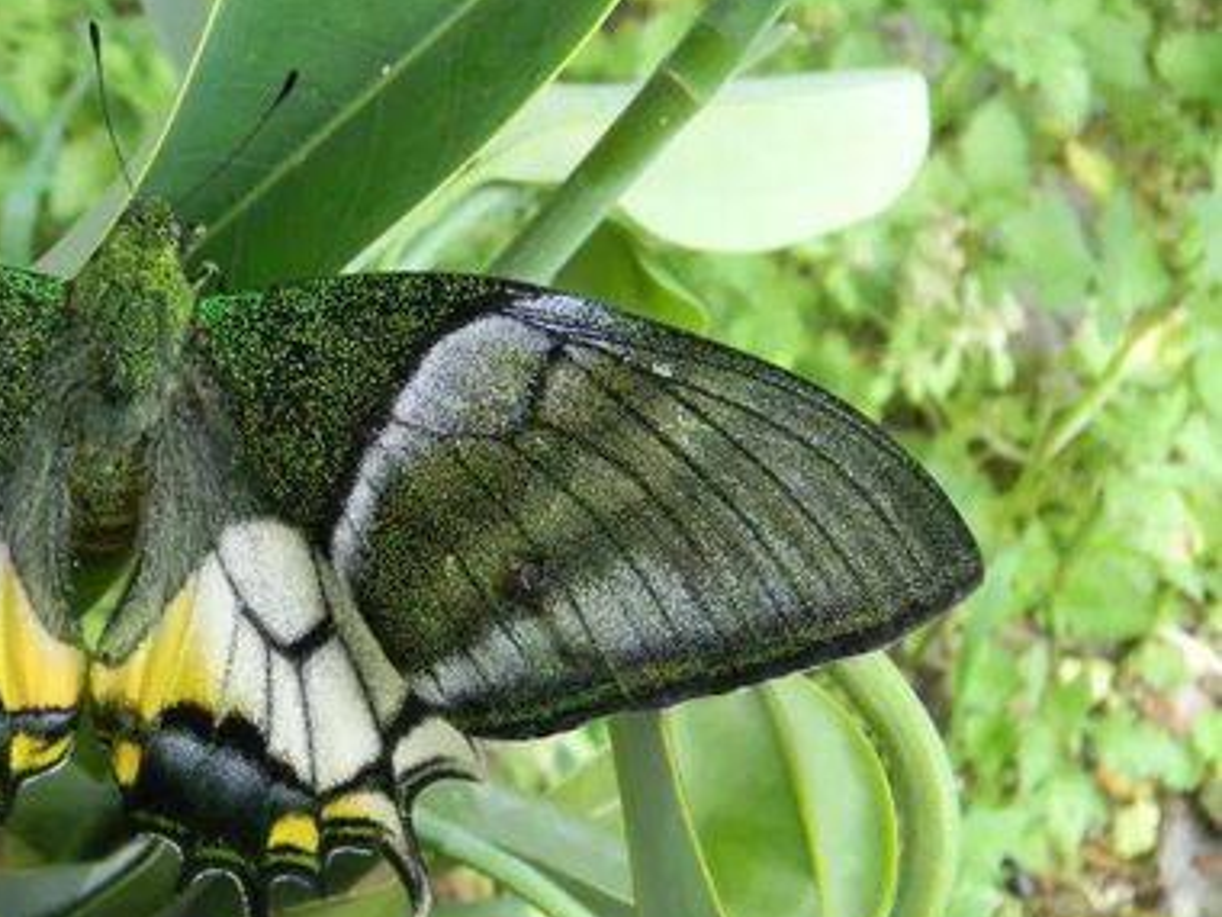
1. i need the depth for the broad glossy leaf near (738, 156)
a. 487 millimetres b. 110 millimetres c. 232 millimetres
c
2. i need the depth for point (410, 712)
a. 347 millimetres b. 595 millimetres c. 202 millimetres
c
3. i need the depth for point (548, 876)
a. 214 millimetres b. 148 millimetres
a
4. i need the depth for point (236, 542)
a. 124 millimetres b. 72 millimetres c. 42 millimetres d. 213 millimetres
d
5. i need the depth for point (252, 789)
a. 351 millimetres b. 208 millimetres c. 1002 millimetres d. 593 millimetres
b
